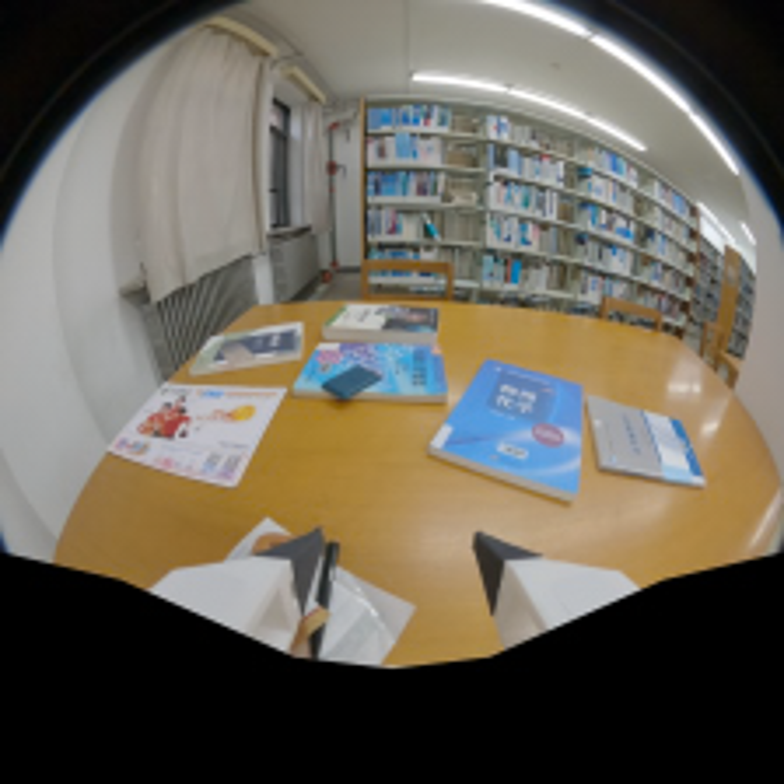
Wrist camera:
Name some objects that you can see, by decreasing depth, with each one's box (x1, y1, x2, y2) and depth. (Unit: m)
beige curtain: [301, 102, 329, 234]; 3.299 m
metal radiator: [270, 228, 318, 301]; 3.061 m
white bookshelf: [360, 94, 700, 336]; 1.947 m
blue book: [396, 133, 413, 161]; 1.744 m
metal radiator: [140, 256, 259, 378]; 1.389 m
wooden chair: [360, 259, 455, 301]; 1.192 m
wooden chair: [598, 298, 662, 332]; 0.954 m
blue book: [294, 343, 448, 402]; 0.542 m
blue book: [430, 360, 584, 500]; 0.423 m

